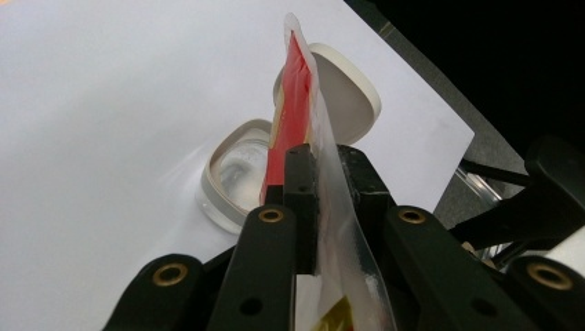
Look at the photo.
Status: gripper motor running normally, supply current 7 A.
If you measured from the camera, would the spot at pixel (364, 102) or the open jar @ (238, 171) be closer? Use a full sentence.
The nearer to the camera, of the spot at pixel (364, 102) and the open jar @ (238, 171), is the spot at pixel (364, 102).
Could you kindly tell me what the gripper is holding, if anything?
A clear and red plastic packet
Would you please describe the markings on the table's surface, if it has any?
Plain white, with no obvious pattern
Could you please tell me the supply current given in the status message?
7 A
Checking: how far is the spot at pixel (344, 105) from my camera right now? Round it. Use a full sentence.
Along the camera's viewing axis, the spot at pixel (344, 105) is 20 cm out.
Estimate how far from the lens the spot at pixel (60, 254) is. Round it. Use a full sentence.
In this image, the depth of the spot at pixel (60, 254) is roughly 25 cm.
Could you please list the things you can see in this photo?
A black gripper, a clear and red plastic packet, an open container, a pale lid, a white table and part of a black chair are in view.
